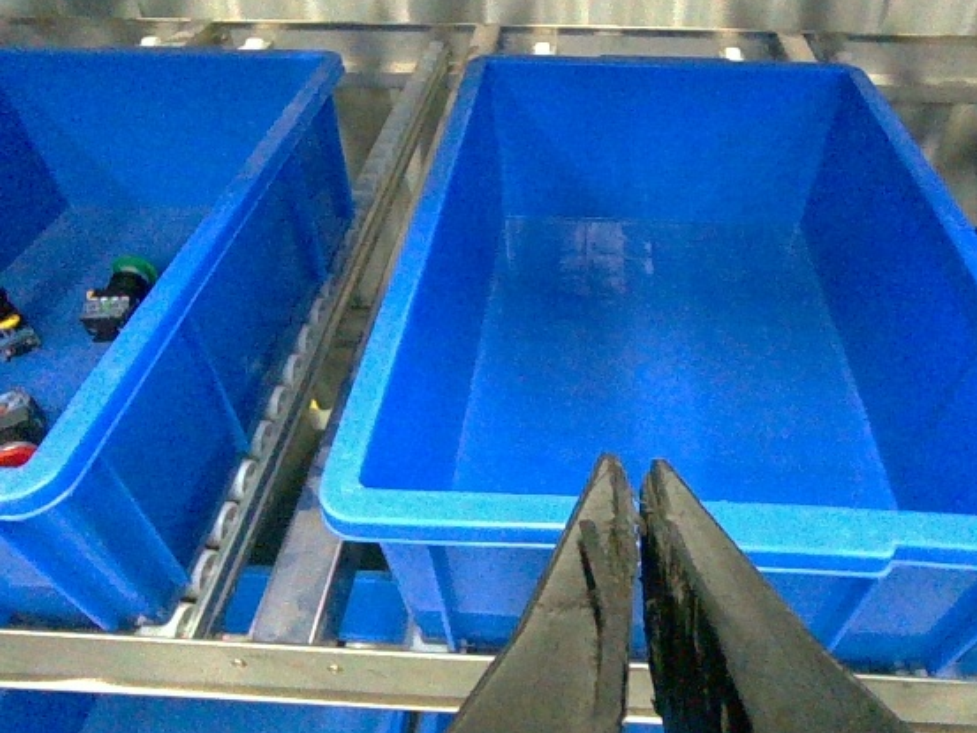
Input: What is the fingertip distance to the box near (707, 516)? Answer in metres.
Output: 0.020 m
